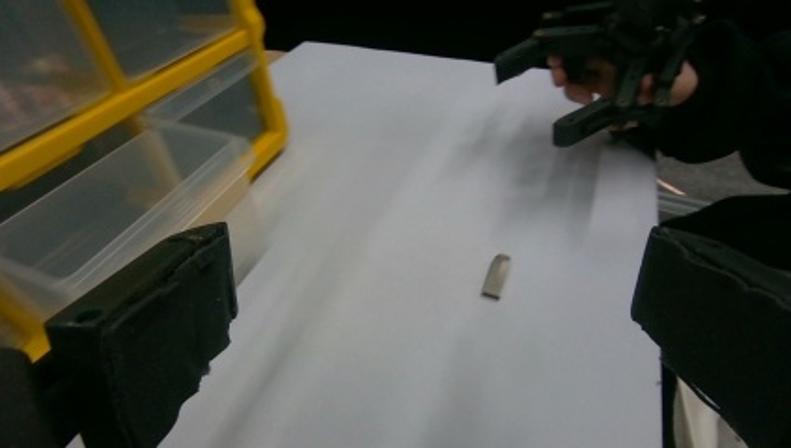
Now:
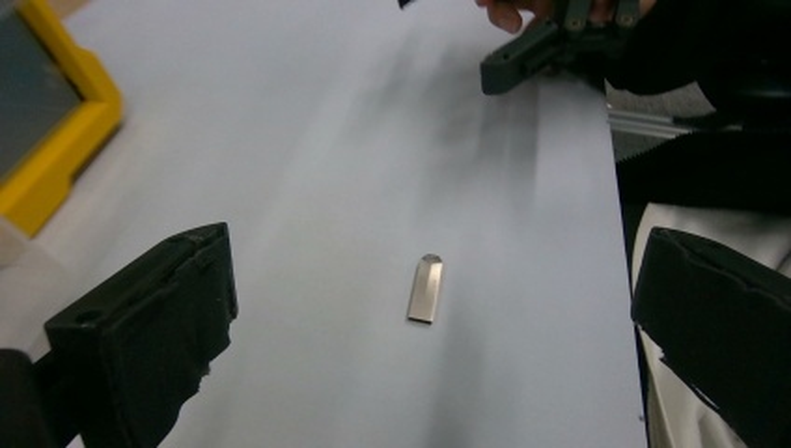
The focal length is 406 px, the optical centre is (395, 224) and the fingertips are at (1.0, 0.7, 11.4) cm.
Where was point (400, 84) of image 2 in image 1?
[487, 142]
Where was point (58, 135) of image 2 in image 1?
[248, 150]
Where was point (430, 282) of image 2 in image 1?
[501, 272]
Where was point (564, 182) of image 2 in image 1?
[614, 219]
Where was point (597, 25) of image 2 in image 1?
[640, 104]
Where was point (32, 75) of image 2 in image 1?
[239, 112]
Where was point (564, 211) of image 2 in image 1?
[612, 240]
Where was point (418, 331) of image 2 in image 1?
[489, 303]
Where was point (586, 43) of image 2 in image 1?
[631, 116]
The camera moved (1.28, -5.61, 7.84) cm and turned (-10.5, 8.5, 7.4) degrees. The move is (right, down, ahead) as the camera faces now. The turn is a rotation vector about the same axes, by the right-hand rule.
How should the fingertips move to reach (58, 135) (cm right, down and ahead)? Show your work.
In image 1: (248, 150)
Lens distortion: small
Corrected for the turn = (248, 150) rotated by (10.5, -8.5, -7.4) degrees = (151, 88)
Parallax in x = 151 − 58 = 93 px
Pixels from centre = 151 − 395 = -244 px
Depth = (focal length × move right − pixels from centre × move ahead) / parallax = (406 × 1.28 − (-244) × 7.84) / 93 = (519.68 − (-1912.96)) / 93 = 2432.64 / 93 = 26.2 cm
Right of the camera ≈ -22.0 cm
Down from the camera ≈ -5.8 cm
Offset = (right, down, depth) − fingertips = (-22.0, -5.8, 26.2) − (1.0, 0.7, 11.4) = (-23.0, -6.5, 14.8) cm
Would closing now pinch that exact spot? no
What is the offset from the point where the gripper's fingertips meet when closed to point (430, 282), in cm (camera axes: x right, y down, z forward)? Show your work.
In image 1: (501, 272)
Lens distortion: small
Corrected for the turn = (501, 272) rotated by (10.5, -8.5, -7.4) degrees = (439, 187)
Parallax in y = 187 − 282 = -95 px
Pixels from centre = 187 − 224 = -37 px
Depth = (focal length × move down − pixels from centre × move ahead) / parallax = (406 × (-5.61) − (-37) × 7.84) / (-95) = (-2277.66 − (-290.08)) / (-95) = -1987.58 / (-95) = 20.9 cm
Right of the camera = (x − centre x) × depth / focal length = (430 − 395) × 20.9 / 406 = 1.8 cm
Down from the camera = (y − centre y) × depth / focal length = (282 − 224) × 20.9 / 406 = 3.0 cm
Offset = (right, down, depth) − fingertips = (1.8, 3.0, 20.9) − (1.0, 0.7, 11.4) = (0.8, 2.3, 9.5) cm
Would closing now pinch that exact spot? no
